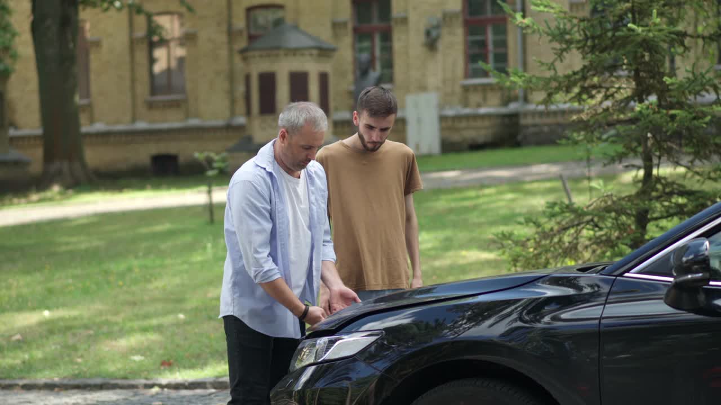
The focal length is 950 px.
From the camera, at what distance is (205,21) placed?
3406 cm

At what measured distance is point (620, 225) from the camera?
792cm

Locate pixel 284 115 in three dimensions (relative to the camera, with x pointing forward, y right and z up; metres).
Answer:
(4.29, -0.35, 0.39)

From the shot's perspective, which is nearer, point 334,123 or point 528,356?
point 528,356

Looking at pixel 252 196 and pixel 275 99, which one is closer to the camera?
pixel 252 196

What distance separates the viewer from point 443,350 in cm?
359

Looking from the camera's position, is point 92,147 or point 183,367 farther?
point 92,147

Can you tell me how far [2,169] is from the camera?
30.5 metres

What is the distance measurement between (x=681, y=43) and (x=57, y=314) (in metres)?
7.20

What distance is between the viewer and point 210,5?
112ft

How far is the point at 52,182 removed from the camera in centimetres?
2738

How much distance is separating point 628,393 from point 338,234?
2.08 metres

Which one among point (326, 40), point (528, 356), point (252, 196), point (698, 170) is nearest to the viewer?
point (528, 356)

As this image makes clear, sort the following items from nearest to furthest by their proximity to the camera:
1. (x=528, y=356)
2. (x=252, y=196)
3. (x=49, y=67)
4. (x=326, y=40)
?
(x=528, y=356) → (x=252, y=196) → (x=49, y=67) → (x=326, y=40)

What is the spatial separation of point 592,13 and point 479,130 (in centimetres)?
2414

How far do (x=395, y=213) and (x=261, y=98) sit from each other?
2452 centimetres

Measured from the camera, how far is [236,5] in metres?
33.7

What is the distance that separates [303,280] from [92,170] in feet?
107

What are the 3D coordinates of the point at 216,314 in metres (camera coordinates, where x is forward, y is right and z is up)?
(10.21, -1.55, -1.21)

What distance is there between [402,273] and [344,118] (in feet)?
91.2

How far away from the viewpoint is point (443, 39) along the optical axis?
32.0 m

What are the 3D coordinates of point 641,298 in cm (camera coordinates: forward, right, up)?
(343, 102, -35)

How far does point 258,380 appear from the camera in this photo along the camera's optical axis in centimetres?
448
